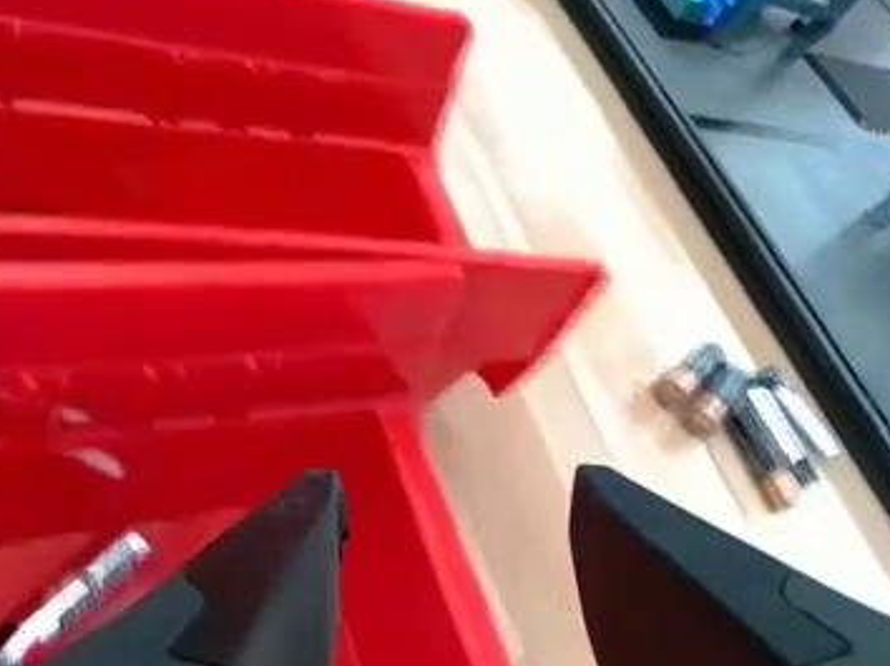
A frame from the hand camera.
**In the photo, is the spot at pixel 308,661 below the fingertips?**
Yes.

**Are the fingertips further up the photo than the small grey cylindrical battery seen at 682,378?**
No.

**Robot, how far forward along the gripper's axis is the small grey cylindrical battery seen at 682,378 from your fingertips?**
The small grey cylindrical battery seen at 682,378 lies ahead of the gripper tips, along the gripper axis, by 24.4 cm.

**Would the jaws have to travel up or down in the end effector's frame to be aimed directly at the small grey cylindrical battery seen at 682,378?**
In the gripper's frame, the vertical direction toward the small grey cylindrical battery seen at 682,378 is down.

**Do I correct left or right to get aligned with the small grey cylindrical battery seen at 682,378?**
Relative to my fingers, the small grey cylindrical battery seen at 682,378 is on my right.

